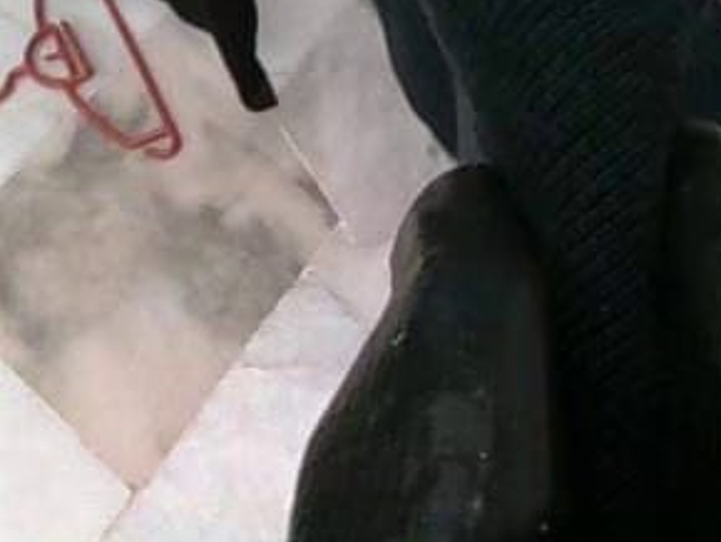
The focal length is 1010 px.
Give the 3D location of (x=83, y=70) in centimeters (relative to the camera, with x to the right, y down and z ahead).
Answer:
(-27.5, -20.0, 102.1)

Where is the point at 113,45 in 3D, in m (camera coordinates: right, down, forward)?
(-0.249, -0.228, 1.035)

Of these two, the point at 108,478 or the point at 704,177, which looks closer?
the point at 704,177

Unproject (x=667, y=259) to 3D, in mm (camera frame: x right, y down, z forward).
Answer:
(21, -1, 68)

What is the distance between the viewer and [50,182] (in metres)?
0.953

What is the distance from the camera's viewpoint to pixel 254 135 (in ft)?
3.116

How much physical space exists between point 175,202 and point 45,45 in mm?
260

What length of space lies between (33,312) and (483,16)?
0.859 meters

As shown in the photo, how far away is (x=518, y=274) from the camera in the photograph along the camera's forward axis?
2.60 inches

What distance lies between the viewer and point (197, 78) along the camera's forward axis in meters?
0.996

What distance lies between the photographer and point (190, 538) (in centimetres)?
76.2

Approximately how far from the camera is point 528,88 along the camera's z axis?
0.073 metres

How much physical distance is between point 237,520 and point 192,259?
0.783ft

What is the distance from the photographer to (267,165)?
0.931 meters

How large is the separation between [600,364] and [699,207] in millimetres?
13

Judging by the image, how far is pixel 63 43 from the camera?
1046mm

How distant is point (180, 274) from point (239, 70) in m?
0.182

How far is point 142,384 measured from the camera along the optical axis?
2.730ft

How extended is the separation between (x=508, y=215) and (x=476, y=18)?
0.60 inches
